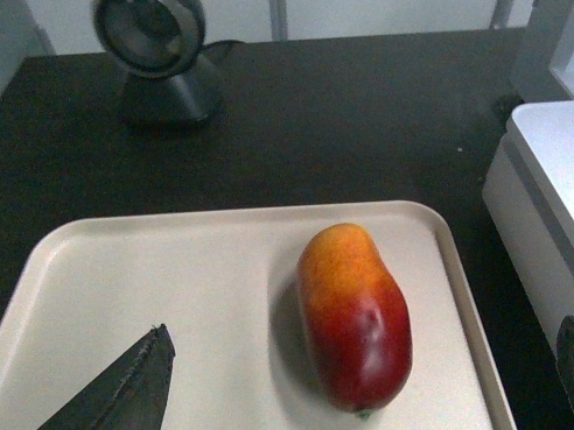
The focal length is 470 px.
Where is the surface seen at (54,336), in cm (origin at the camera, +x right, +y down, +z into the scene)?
(-15.1, 7.9, 31.2)

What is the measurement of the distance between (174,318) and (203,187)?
5.15 inches

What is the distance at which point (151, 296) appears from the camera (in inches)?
12.95

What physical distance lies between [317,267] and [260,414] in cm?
9.0

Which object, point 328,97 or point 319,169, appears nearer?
point 319,169

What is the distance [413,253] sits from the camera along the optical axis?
1.084 feet

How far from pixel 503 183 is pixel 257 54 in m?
0.356

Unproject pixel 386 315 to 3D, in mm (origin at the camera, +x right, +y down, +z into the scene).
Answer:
(52, 52, 238)

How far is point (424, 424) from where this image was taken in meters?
0.250

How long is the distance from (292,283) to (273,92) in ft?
0.826

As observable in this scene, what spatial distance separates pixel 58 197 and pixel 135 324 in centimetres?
15.8

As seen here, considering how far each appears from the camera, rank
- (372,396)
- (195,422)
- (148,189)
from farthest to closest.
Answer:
1. (148,189)
2. (195,422)
3. (372,396)

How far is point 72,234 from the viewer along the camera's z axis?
36.9 cm

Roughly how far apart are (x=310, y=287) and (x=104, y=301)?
0.512 ft

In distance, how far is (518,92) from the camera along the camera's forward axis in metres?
0.436

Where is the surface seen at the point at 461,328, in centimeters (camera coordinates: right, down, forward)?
(11.0, 7.2, 28.7)

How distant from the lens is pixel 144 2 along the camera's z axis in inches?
15.46

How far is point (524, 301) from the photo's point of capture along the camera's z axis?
0.985 feet

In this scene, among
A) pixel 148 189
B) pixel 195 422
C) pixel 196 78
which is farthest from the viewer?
pixel 196 78

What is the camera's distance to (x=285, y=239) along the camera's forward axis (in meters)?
0.352

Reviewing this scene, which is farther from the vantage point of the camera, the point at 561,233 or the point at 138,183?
the point at 138,183

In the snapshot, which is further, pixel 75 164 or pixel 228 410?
pixel 75 164

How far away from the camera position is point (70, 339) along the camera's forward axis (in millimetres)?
310
